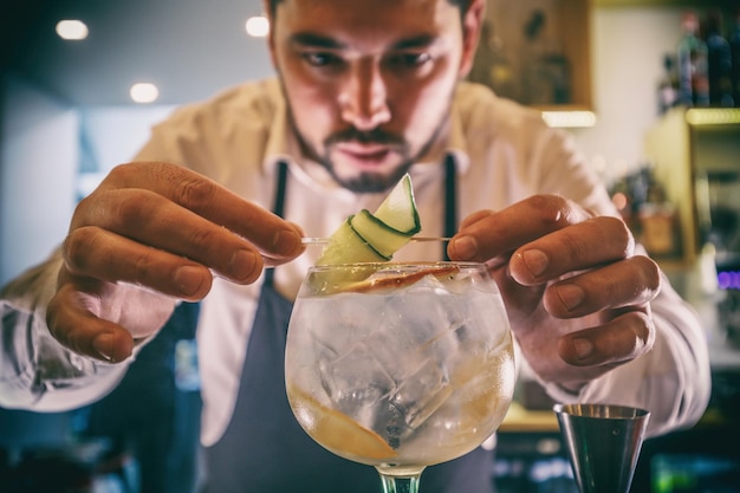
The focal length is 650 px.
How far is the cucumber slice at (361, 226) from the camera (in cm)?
70.0
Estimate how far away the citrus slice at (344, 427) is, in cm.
67.6
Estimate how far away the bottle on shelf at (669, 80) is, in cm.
340.0
